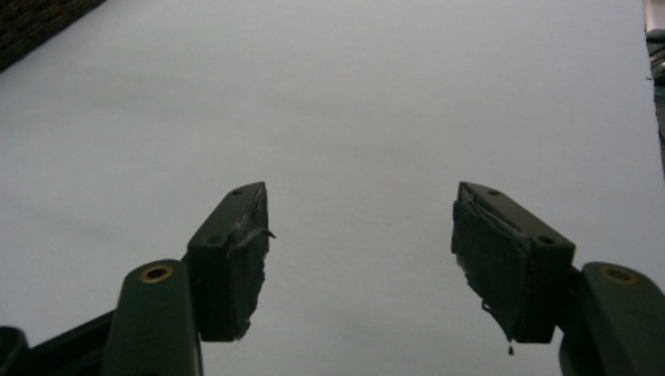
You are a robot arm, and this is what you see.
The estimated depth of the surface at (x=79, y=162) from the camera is 25.3 centimetres.
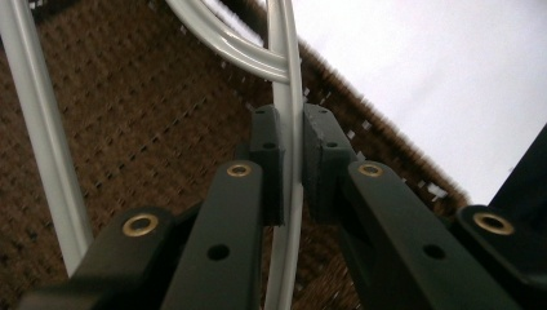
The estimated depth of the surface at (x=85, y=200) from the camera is 23.1 centimetres.
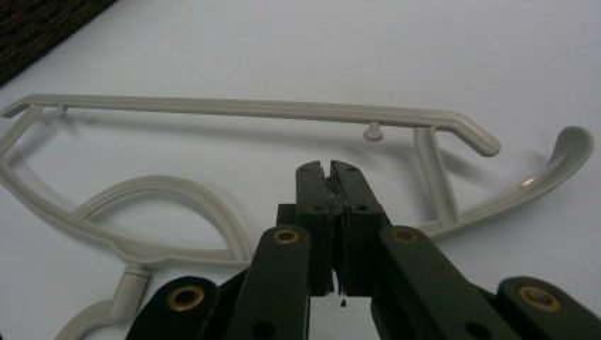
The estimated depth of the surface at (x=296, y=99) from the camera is 21.7 centimetres.
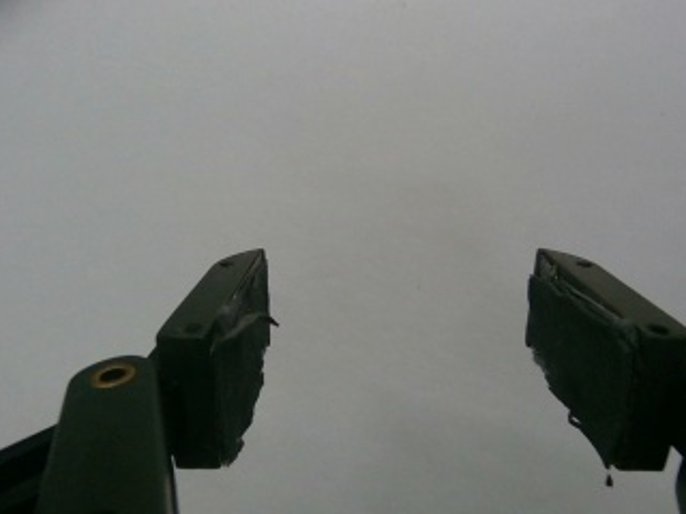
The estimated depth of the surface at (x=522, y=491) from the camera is 14.4 centimetres.
